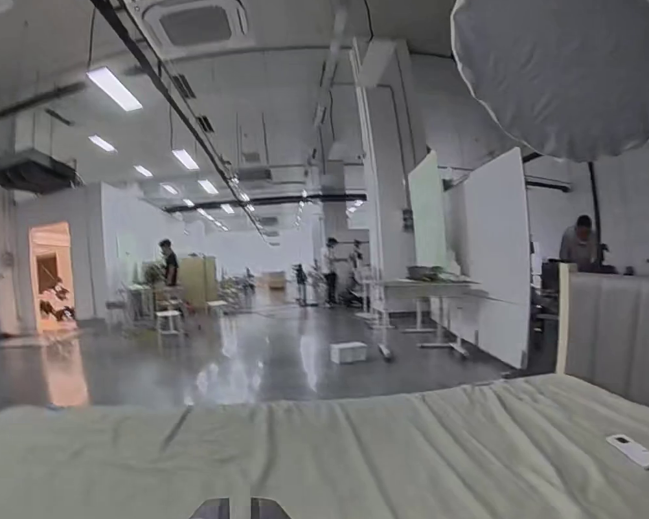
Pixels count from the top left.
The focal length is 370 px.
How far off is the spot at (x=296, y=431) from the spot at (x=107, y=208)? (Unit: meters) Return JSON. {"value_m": 7.23}
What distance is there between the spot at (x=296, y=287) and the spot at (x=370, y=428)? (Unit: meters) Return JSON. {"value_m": 6.54}
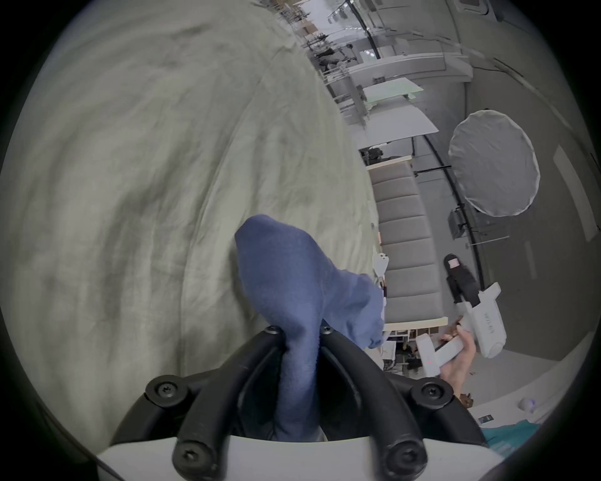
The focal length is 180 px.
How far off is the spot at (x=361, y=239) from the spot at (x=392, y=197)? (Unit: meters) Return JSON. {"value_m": 0.80}
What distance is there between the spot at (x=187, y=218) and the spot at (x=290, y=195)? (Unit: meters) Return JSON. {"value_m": 0.12}
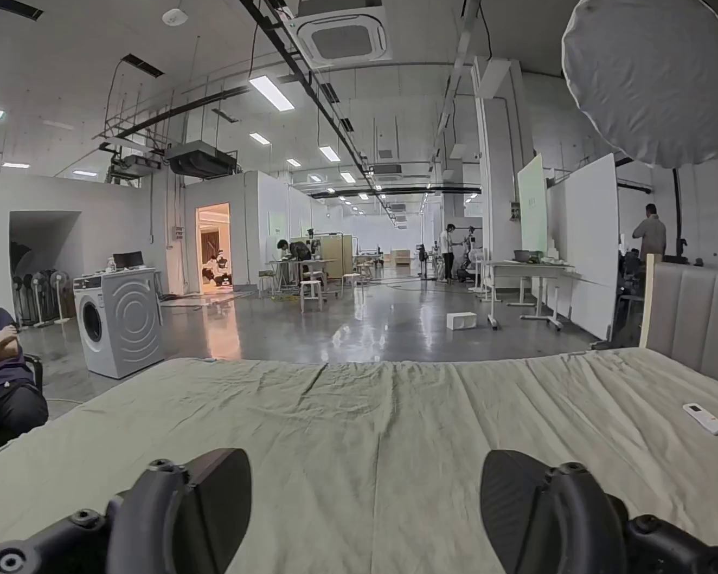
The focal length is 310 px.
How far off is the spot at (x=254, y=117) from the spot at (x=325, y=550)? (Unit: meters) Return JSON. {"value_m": 8.22}
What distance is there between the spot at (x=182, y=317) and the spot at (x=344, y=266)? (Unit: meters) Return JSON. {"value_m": 3.64}
